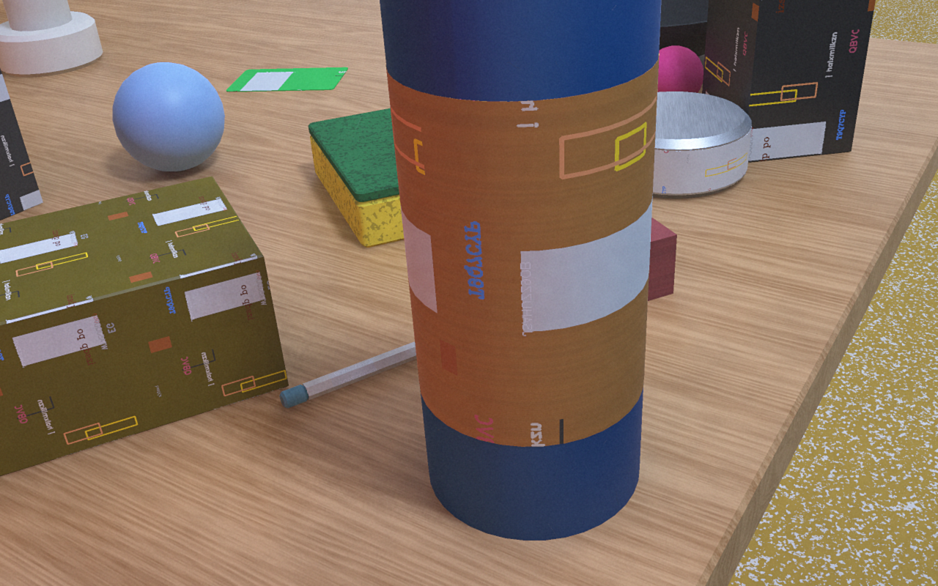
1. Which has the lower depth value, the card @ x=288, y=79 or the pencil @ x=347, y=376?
Looks like the pencil.
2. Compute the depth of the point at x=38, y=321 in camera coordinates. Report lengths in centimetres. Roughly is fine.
It's 33 cm away.
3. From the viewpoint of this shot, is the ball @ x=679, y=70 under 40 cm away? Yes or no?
no
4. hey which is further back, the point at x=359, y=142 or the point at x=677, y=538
I'd go with the point at x=359, y=142.
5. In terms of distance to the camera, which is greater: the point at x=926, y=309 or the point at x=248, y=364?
That's the point at x=926, y=309.
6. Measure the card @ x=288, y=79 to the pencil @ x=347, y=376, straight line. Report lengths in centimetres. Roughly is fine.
Estimated: 42 cm.
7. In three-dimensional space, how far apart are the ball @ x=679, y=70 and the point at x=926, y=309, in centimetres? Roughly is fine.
Straight line: 110 cm.
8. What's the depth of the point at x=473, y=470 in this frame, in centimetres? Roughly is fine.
Its depth is about 30 cm.
